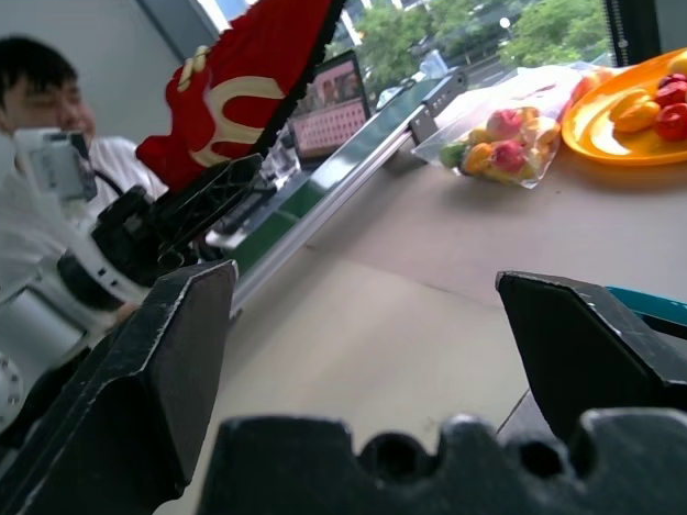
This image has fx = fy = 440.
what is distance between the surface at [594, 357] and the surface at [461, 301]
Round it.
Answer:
12 inches
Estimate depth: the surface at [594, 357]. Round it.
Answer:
3 inches
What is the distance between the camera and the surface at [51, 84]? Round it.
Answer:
34 inches
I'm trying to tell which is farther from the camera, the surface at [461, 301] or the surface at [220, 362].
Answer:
the surface at [461, 301]
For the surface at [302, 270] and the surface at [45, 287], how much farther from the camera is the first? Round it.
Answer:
12 inches
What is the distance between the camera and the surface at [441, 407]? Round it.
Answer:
12 inches
